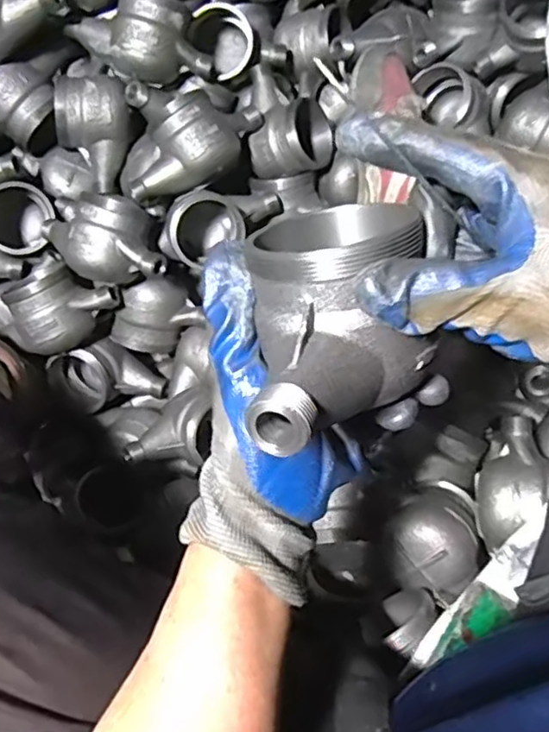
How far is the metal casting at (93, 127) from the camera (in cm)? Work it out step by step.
Edge pixels: (99, 75), (101, 194)
True span ≈ 13.9 cm
Apparent span = √((101 - 99)² + (194 - 75)²) = 119 px
Focal length ≈ 640 px
Distance from the camera = focal length × true span / apparent span = 640 × 13.9 / 119 = 74.8 cm
